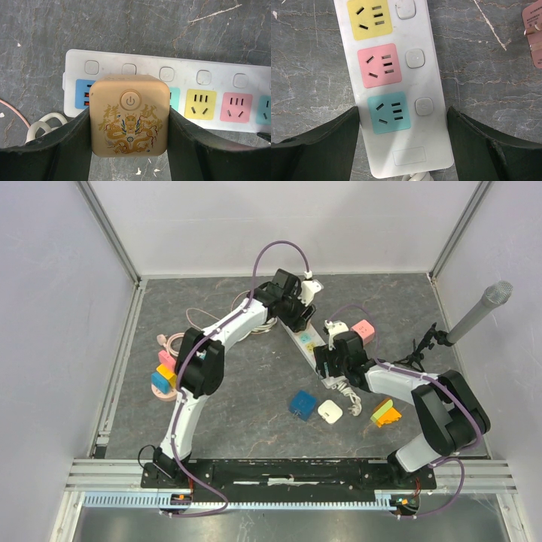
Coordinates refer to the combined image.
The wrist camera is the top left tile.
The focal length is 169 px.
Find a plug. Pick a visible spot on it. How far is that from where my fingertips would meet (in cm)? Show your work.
Where the fingertips would meet: pixel (130, 108), depth ≈ 14.9 cm
Plug: pixel (129, 114), depth ≈ 11.2 cm
Ahead = object depth - fingertip depth = 11.2 - 14.9 = -3.7 cm
Right of the fingertips ≈ 0.0 cm
Down from the fingertips ≈ -0.1 cm
Total distance = √(ahead² + right² + down²) = √((-3.7)² + 0.0² + (-0.1)²) = 3.7 cm
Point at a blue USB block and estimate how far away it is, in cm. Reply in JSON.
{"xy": [82, 93], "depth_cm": 18.4}
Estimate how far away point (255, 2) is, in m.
0.206
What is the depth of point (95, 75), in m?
0.183
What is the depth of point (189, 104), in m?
0.191
